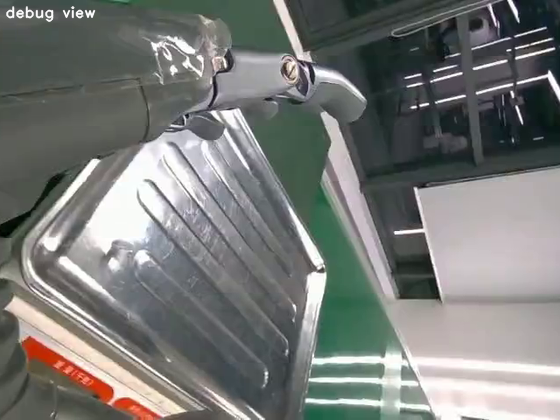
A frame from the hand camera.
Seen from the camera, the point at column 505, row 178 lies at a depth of 9.2 feet.
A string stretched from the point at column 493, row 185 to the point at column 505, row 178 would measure 0.3 feet.
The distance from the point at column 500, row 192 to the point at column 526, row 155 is 1.0 feet.
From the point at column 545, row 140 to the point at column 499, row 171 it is 1.1 feet.
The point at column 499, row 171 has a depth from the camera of 9.2 feet.
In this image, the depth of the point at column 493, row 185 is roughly 9.4 feet.
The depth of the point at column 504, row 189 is 9.4 feet.
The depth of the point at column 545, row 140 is 8.8 feet.
